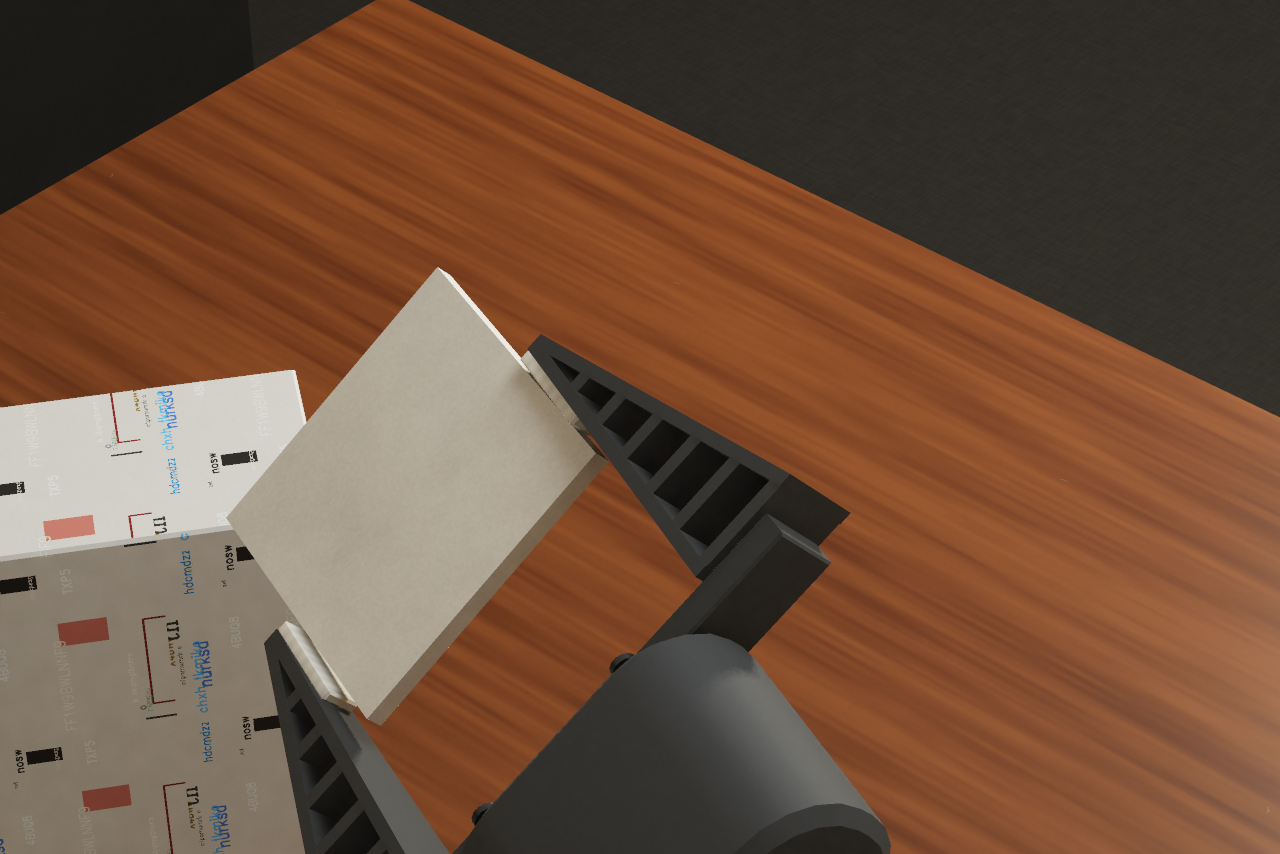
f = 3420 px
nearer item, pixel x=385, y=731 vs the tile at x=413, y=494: the tile at x=413, y=494
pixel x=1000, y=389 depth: 111.5 centimeters
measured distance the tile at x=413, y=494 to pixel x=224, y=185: 61.0 centimeters
